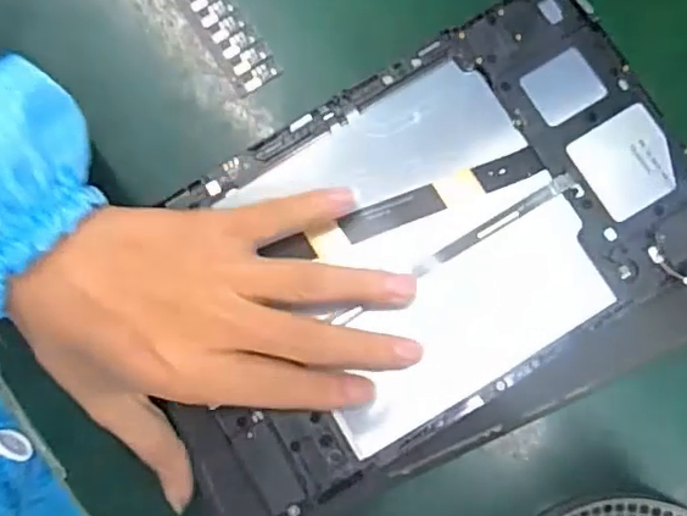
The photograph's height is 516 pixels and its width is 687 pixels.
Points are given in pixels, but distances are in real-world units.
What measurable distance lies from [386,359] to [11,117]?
165 mm

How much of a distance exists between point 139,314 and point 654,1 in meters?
0.289

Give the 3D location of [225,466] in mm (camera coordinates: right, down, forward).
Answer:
(-50, 89, 292)

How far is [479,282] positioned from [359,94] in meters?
0.320

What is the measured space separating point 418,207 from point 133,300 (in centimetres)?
12.6

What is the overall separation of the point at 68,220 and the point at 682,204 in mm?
254

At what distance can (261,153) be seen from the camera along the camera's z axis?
1.023 feet

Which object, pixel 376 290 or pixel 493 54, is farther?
pixel 493 54

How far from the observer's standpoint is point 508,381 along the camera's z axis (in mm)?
290

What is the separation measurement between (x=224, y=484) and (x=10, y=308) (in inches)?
4.40

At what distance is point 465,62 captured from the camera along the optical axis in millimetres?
311

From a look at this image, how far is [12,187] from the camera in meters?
0.251

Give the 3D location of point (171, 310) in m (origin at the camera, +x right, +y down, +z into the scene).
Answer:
(-0.064, 0.020, 0.257)

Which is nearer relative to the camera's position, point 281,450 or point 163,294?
point 163,294

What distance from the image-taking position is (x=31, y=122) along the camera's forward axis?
255mm

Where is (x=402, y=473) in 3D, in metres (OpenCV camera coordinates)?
(0.025, 0.092, 0.290)

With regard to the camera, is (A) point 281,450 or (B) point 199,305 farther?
(A) point 281,450

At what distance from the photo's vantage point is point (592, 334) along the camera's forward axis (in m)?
0.288

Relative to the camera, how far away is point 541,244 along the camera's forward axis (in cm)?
58.5

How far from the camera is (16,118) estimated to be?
0.251 m

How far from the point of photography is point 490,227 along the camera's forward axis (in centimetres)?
29.9
